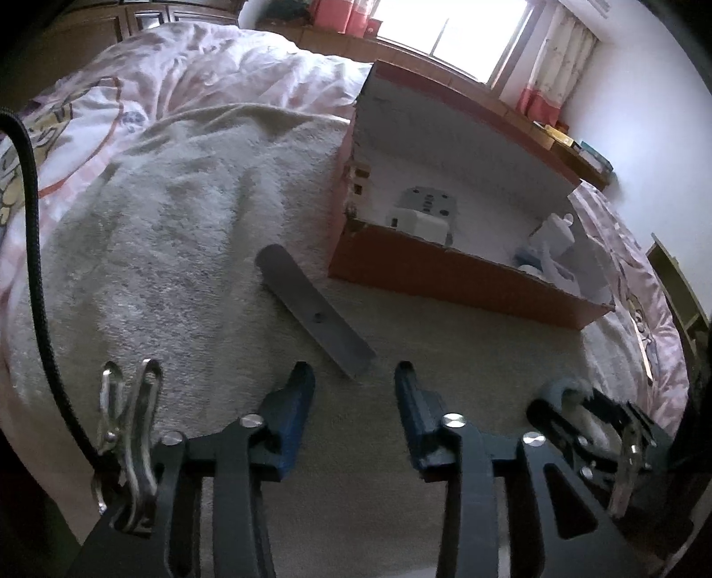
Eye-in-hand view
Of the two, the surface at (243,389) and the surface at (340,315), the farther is the surface at (340,315).
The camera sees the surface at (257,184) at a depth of 17 cm.
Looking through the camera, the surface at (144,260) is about 11 cm away.
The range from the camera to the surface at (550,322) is 20 cm.
